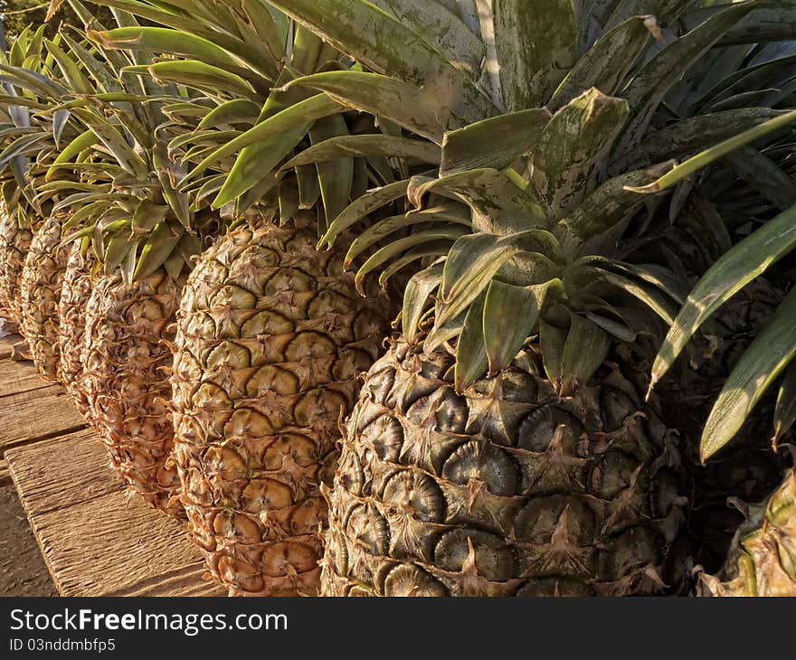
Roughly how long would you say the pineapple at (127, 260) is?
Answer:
32.9 centimeters
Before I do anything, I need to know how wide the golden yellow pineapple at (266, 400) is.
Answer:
9.7 centimeters
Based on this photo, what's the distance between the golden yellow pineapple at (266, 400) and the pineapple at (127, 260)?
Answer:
17.0 centimeters
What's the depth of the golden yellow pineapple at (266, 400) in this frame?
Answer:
51.0 centimeters
